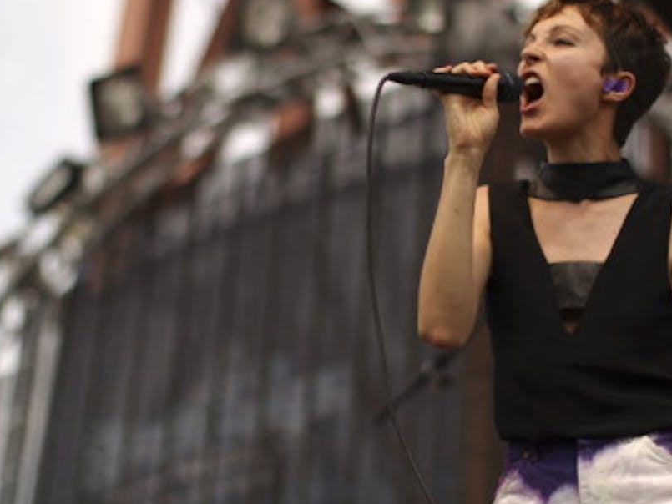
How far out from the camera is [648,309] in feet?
6.92

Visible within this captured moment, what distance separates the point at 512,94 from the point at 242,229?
11285mm

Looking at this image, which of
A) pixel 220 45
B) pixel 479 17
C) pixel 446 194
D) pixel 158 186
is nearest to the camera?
pixel 446 194

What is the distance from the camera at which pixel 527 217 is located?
224 cm

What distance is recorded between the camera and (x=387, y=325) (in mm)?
11800

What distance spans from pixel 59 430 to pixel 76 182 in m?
2.05

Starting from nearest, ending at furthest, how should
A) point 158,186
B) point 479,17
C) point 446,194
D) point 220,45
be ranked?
1. point 446,194
2. point 479,17
3. point 158,186
4. point 220,45

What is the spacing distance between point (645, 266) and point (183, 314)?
11.3 m

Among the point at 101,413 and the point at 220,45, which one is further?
the point at 220,45

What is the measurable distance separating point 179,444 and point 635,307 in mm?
10745

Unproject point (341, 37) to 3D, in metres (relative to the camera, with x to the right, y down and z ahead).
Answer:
(0.04, -1.54, 11.98)

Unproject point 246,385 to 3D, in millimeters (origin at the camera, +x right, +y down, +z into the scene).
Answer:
(-668, 1001, 12461)

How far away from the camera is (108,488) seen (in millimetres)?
12705

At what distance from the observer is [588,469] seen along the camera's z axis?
202cm

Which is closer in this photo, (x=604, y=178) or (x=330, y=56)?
(x=604, y=178)

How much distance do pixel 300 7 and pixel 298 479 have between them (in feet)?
13.6

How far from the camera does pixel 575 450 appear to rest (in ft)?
6.73

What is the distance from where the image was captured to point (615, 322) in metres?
2.09

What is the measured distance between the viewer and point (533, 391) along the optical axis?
208cm

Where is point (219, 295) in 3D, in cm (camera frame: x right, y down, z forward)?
(-92, 35, 1320)

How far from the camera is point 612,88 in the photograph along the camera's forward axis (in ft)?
7.45

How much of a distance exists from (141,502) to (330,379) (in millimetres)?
1771

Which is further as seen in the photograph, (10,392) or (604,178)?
(10,392)
